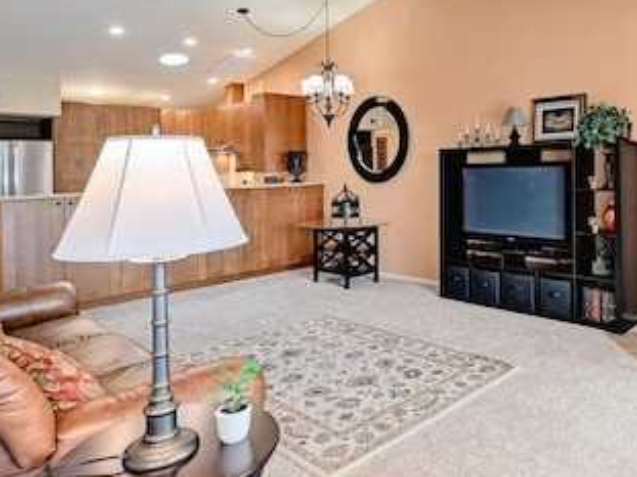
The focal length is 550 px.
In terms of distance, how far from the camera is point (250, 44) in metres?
6.88

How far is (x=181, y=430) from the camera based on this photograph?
1653mm

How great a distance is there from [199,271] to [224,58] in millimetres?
2771

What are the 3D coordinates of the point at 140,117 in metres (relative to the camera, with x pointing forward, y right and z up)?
(8.15, -2.36, 1.72)

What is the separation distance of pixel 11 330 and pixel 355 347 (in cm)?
194

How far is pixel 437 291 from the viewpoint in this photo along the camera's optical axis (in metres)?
5.44

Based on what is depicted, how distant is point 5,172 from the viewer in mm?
7034

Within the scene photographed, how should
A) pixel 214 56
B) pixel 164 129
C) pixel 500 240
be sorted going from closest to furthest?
pixel 500 240, pixel 214 56, pixel 164 129

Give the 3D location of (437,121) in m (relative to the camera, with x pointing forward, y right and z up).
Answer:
(5.54, 1.24, 1.22)

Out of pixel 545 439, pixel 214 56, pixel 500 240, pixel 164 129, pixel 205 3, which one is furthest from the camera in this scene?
pixel 164 129

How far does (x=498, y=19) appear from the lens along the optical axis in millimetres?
4826

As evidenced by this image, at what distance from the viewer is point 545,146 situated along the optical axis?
14.0 ft

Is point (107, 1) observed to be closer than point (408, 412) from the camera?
No

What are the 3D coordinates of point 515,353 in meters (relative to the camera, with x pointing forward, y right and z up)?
(3.62, 1.32, -0.76)

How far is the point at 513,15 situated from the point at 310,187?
3.35m

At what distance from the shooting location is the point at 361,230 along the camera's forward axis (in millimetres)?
5843

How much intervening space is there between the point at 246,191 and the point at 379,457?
4428 mm

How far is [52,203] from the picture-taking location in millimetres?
5550

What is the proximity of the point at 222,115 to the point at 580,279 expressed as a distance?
5.73m

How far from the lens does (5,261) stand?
5.42 meters

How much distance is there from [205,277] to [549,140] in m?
3.88

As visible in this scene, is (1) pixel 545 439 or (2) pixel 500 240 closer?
(1) pixel 545 439

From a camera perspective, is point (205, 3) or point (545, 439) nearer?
point (545, 439)
